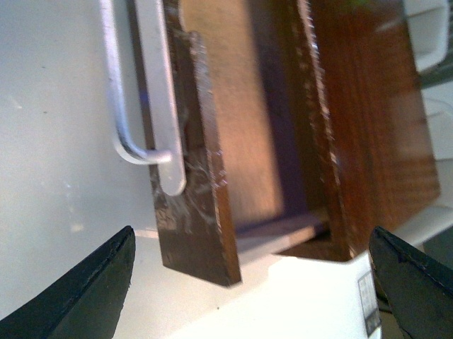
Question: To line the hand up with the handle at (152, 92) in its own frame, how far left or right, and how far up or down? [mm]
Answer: Move 54 mm to the left and 25 mm up.

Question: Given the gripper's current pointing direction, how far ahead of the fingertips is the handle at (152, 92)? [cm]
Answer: I'd say 10.1 cm.

